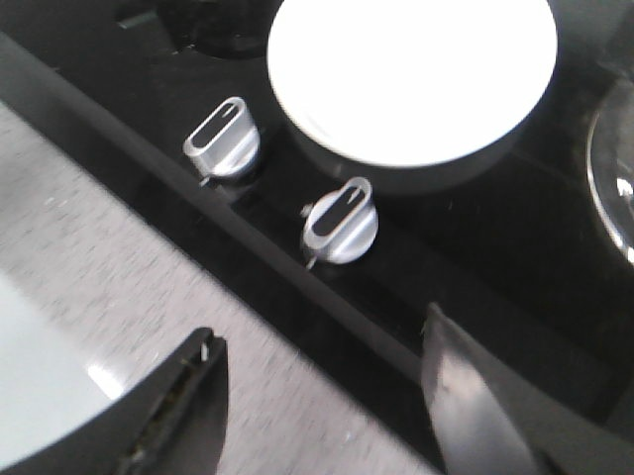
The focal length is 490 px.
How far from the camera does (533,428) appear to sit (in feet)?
0.23

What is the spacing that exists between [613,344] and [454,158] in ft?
0.43

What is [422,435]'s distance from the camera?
0.26 m

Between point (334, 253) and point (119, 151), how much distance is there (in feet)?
0.58

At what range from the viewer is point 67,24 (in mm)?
394

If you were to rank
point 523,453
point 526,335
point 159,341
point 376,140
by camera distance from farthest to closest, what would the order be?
point 376,140 > point 159,341 > point 526,335 > point 523,453

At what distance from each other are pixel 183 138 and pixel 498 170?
0.21 metres

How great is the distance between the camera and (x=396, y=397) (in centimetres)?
26.8

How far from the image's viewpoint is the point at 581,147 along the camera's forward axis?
11.99 inches

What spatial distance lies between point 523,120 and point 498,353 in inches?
5.93

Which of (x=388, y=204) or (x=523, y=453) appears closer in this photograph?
(x=523, y=453)

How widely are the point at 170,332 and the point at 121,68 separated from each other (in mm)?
207

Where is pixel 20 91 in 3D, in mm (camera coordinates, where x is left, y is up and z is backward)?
(224, 103, -376)

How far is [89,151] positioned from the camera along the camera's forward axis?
34.9 cm

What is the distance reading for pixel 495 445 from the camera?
0.241 feet

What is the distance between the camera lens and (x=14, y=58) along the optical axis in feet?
1.27

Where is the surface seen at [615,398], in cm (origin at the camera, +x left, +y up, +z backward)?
(-15.6, -8.9, -25.4)

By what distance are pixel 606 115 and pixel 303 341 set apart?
0.23 metres

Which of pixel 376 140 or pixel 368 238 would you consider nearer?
pixel 368 238

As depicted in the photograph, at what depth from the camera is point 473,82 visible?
0.33 m

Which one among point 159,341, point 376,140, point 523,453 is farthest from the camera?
point 376,140

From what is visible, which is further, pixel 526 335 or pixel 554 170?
pixel 554 170

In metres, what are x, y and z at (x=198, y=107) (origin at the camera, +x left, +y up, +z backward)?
(0.083, 0.085, -0.351)
